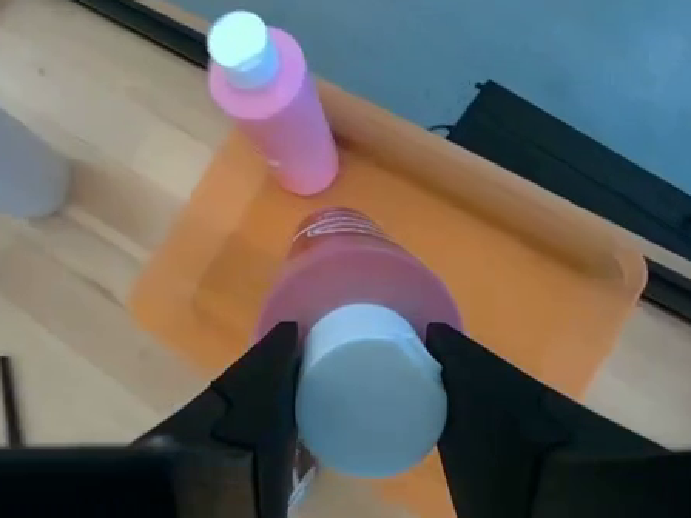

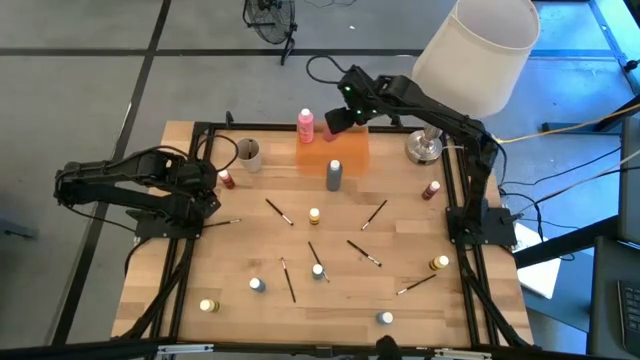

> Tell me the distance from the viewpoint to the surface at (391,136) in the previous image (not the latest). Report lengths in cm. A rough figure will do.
33 cm
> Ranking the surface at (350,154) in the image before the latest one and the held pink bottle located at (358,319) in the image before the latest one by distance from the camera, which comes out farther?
the surface at (350,154) in the image before the latest one
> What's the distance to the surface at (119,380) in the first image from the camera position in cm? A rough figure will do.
37 cm
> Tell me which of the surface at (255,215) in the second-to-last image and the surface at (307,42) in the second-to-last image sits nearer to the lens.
the surface at (255,215) in the second-to-last image
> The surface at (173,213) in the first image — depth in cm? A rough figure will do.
38 cm
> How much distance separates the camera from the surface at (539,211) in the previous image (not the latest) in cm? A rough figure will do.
31 cm
